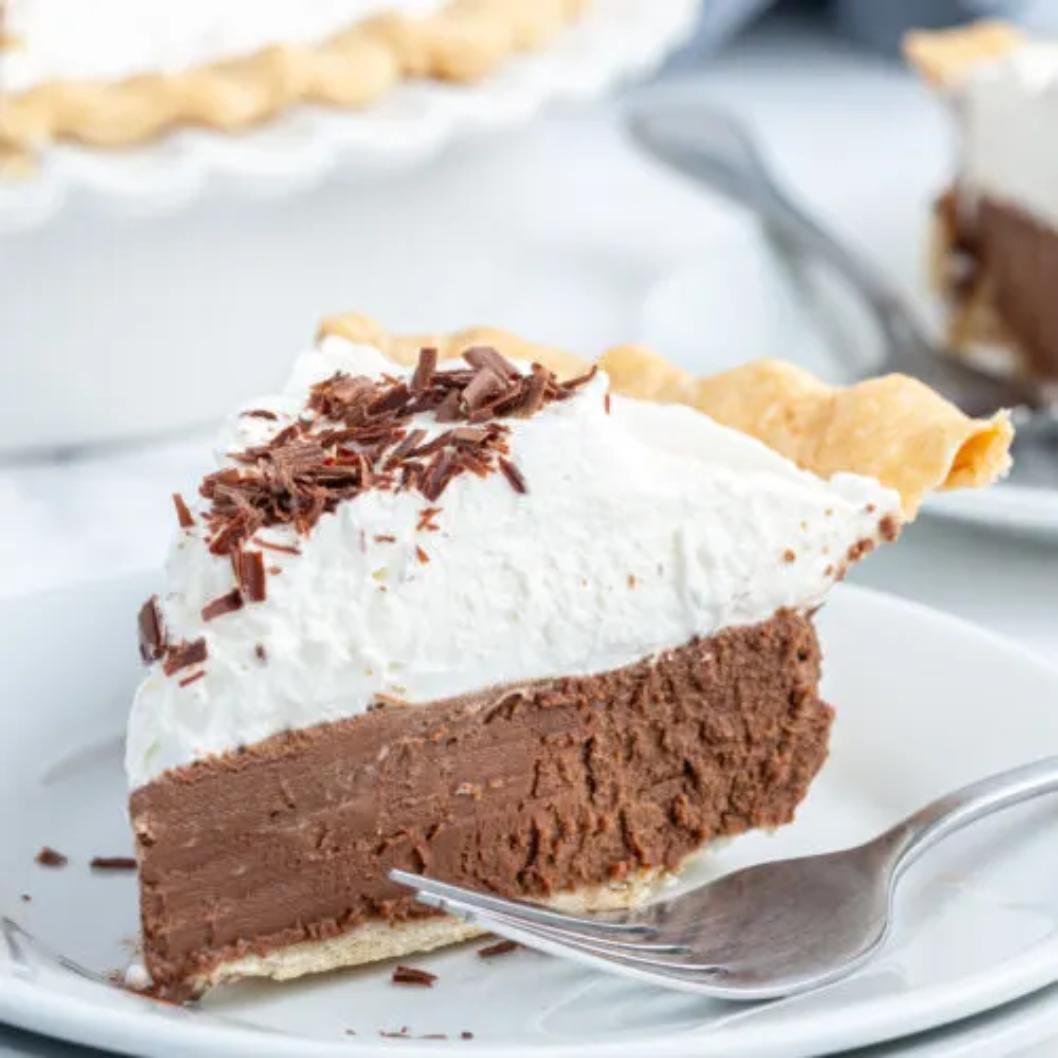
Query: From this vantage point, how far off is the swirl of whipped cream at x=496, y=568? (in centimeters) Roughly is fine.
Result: 37 centimeters
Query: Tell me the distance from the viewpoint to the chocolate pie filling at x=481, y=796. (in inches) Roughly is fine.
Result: 15 inches
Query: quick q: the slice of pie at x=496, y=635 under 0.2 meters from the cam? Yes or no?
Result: No
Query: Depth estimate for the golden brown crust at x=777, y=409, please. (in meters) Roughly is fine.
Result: 0.42 meters
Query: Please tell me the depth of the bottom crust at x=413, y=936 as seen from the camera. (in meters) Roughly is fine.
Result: 0.38 meters
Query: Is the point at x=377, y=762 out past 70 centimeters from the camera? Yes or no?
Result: No
